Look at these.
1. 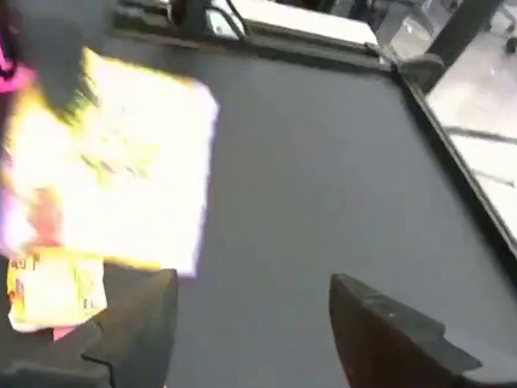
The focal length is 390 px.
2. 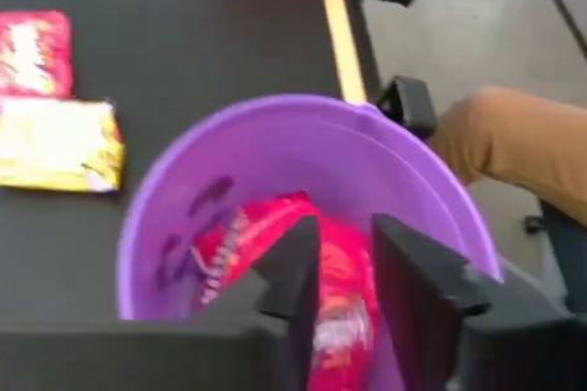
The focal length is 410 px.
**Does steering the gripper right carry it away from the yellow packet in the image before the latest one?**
yes

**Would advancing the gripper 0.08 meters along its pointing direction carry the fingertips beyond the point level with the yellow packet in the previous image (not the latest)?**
no

